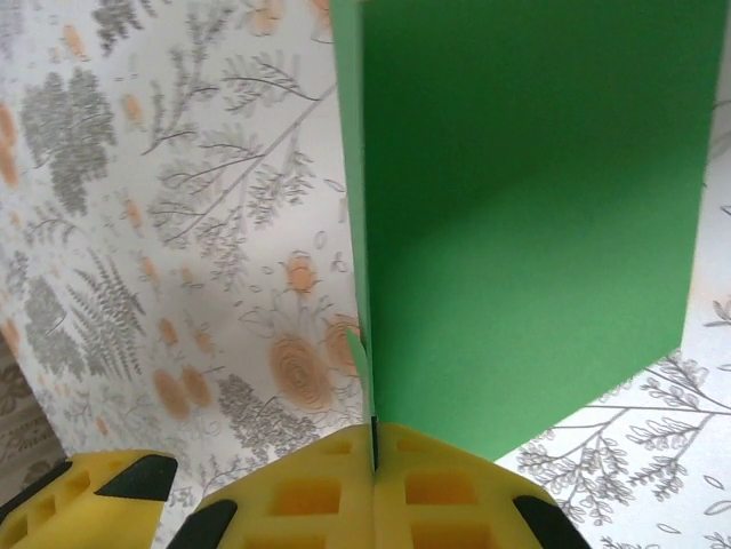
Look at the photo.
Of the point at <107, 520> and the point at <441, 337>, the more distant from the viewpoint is the point at <107, 520>.
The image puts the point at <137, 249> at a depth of 10.9 inches.
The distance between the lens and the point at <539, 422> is 5.6 inches.
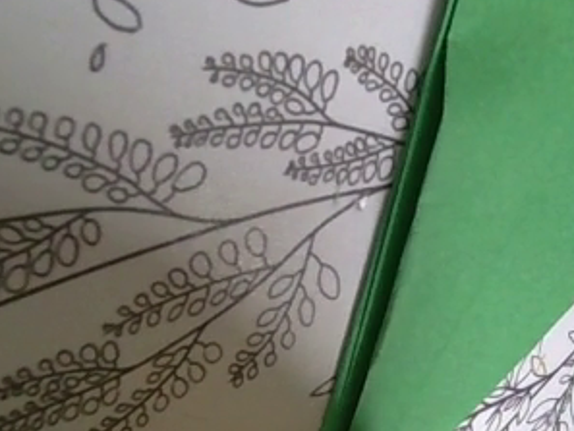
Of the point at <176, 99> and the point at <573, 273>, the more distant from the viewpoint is the point at <573, 273>.
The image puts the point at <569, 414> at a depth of 5.0 inches.
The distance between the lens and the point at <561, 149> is 4.0 inches.
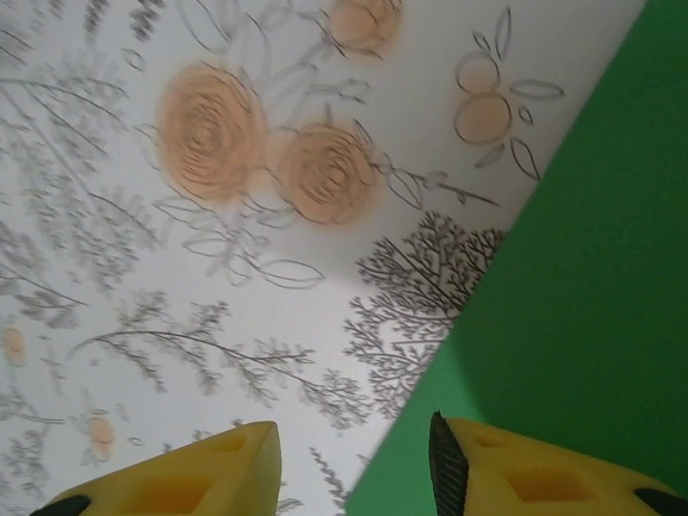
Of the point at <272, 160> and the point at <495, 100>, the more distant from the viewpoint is the point at <272, 160>.
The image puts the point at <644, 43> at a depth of 3.5 inches.
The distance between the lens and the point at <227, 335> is 5.9 inches.
